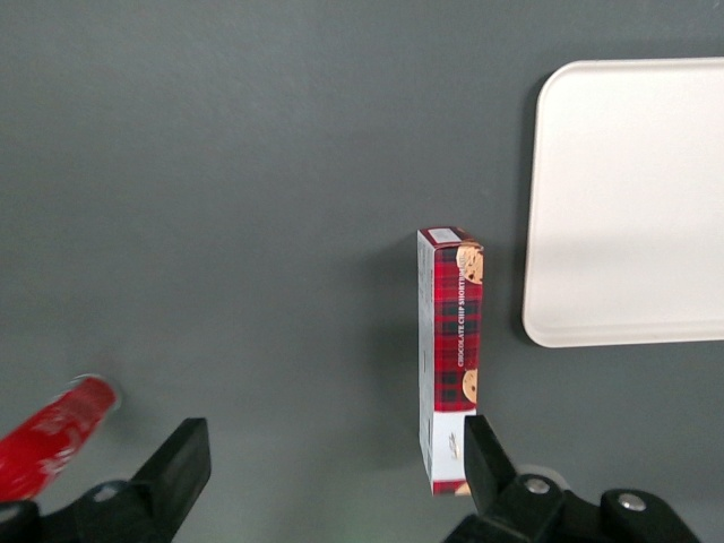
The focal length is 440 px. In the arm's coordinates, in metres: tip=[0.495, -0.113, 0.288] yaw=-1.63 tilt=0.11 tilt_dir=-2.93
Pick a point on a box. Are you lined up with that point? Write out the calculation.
Box: at (448, 255)
Where the gripper would land: (342, 255)
Error right in the image ≈ 0.083 m
Error up in the image ≈ 0.020 m
Image right, in the arm's axes = (cos(yaw), sin(yaw)) = (cos(-1.63), sin(-1.63)) = (-0.059, -0.998)
Image up, in the arm's axes = (-sin(yaw), cos(yaw)) = (0.998, -0.059)
Move = error right × image right + error up × image up = 0.083 × (-0.059, -0.998) + 0.020 × (0.998, -0.059) = (0.015, -0.084) m
Goal = tip + move = (0.495, -0.113) + (0.015, -0.084) = (0.510, -0.197) m
Distance to move = √(0.015² + (-0.084)²) = 0.085 m
Lined up (within 0.02 m)? 0.085 ≥ 0.02, so no
